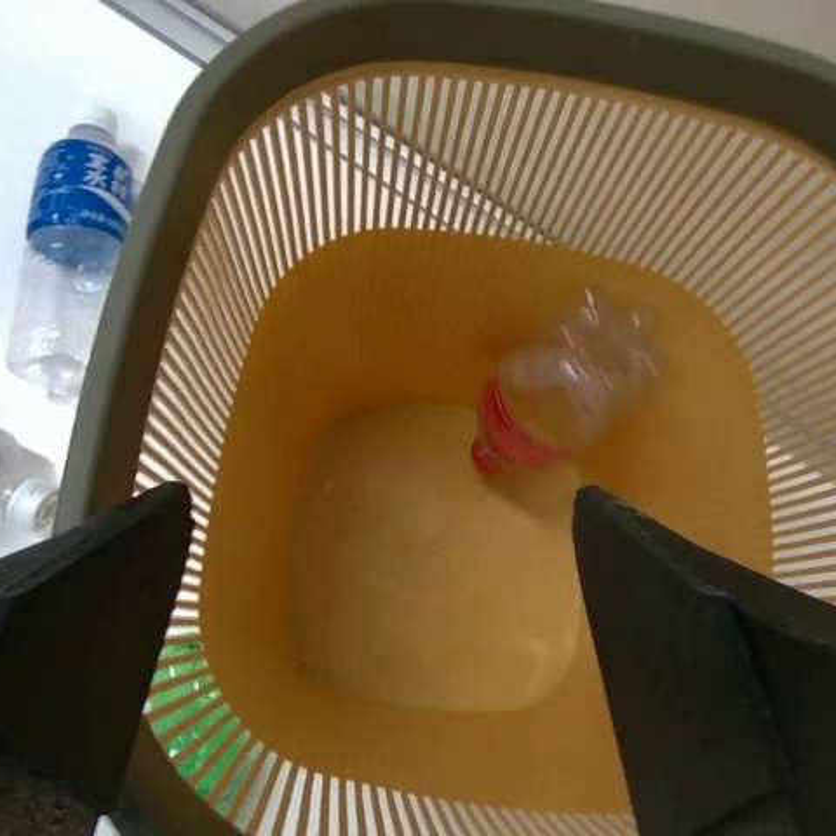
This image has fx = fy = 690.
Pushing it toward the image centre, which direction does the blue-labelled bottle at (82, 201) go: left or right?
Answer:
right
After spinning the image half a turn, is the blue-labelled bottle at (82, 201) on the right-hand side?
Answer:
yes
